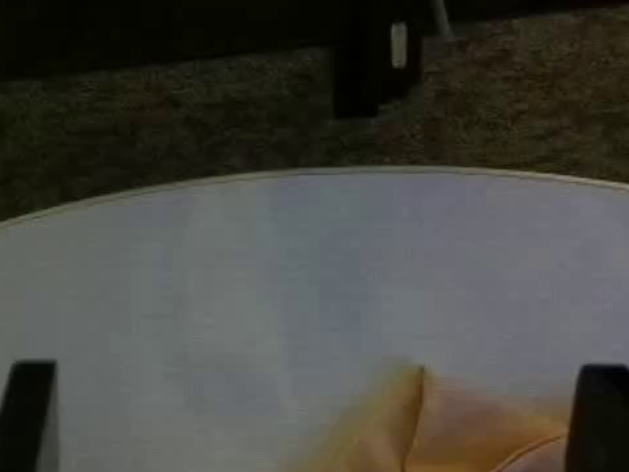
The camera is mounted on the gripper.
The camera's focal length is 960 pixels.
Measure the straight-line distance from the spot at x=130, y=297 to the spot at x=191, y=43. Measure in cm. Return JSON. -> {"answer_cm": 12.9}
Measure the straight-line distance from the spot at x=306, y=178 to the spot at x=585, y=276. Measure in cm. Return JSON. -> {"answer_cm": 14.2}
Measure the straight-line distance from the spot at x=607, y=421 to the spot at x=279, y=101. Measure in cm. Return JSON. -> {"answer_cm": 112.7}
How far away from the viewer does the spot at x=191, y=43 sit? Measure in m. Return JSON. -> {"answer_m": 0.460}
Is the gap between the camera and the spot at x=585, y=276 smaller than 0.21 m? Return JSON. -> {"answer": false}
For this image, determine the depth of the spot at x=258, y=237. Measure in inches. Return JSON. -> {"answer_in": 18.9}
